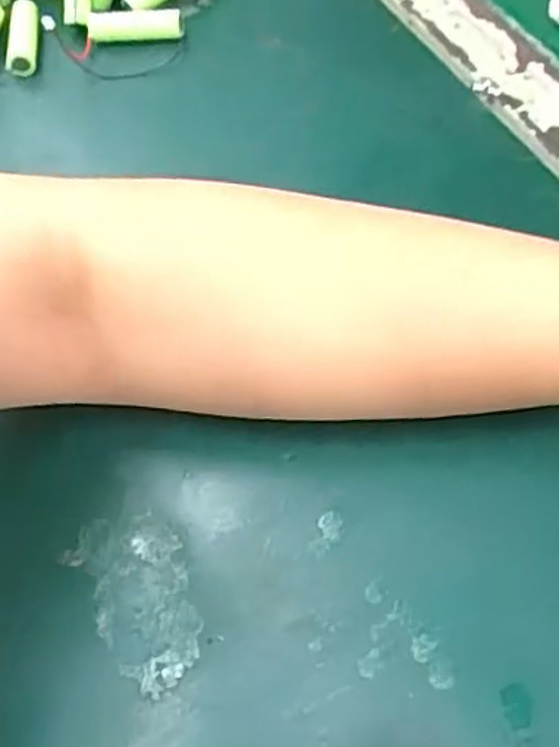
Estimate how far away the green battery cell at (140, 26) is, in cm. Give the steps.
Edge pixels: (86, 29), (182, 24)
Physical span ≈ 5.2 cm
Span in the image = √((182 - 86)² + (29 - 24)²) = 96 px
Focal length ≈ 830 px
Depth = focal length × physical span / span in the image = 830 × 5.2 / 96 = 45.0 cm
